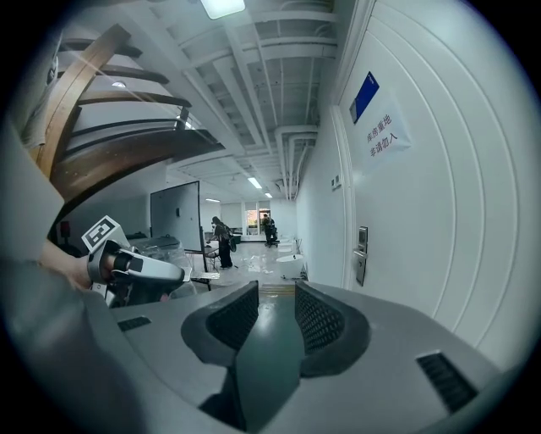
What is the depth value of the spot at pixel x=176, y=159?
193 cm
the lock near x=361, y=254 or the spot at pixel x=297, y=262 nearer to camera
the lock near x=361, y=254
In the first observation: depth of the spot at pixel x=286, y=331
117 cm
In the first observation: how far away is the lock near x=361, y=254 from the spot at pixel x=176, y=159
293 cm
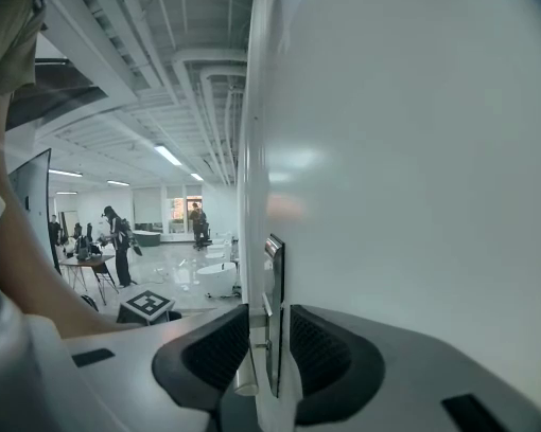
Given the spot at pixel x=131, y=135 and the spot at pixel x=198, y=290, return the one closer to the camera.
the spot at pixel x=131, y=135
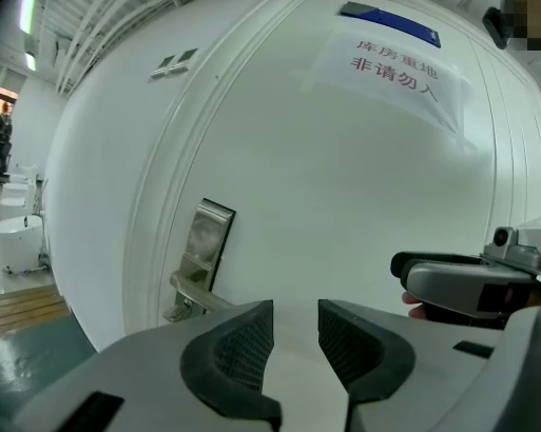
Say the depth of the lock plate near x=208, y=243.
26 cm
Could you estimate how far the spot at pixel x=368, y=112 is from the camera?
20 cm
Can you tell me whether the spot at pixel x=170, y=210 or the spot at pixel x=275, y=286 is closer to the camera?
the spot at pixel x=275, y=286
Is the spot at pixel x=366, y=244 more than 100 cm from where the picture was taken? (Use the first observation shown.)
no
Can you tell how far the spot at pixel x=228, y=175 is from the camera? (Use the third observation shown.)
27 cm
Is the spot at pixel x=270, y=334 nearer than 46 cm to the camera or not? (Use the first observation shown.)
no
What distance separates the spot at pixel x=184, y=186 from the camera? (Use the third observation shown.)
29 cm
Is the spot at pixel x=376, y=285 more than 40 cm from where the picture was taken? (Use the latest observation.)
no
